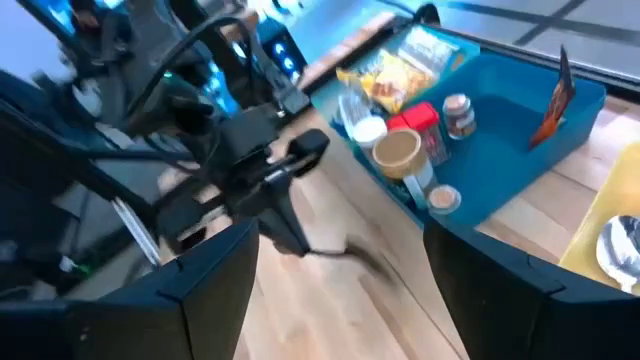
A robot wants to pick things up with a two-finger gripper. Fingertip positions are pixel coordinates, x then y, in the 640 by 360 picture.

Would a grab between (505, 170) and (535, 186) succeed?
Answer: Yes

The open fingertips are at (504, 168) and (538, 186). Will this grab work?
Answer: Yes

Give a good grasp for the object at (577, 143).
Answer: [[503, 166], [548, 183]]

